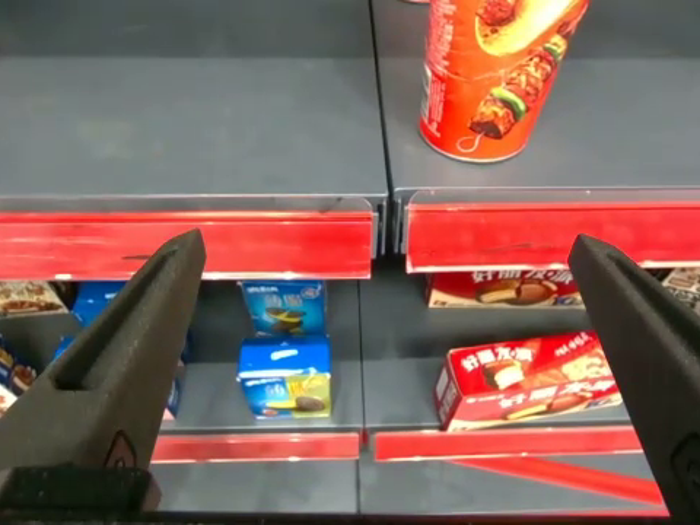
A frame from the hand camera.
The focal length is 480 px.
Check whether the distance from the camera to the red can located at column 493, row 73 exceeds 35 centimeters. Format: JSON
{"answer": false}
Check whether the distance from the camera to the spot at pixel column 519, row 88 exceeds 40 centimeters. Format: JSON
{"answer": false}
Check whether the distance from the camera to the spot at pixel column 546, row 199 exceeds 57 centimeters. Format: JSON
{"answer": false}
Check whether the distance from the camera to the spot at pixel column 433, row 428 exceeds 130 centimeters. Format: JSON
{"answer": false}
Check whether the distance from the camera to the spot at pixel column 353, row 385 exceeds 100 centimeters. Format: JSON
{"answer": false}
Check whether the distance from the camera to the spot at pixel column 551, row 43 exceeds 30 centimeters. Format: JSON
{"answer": false}
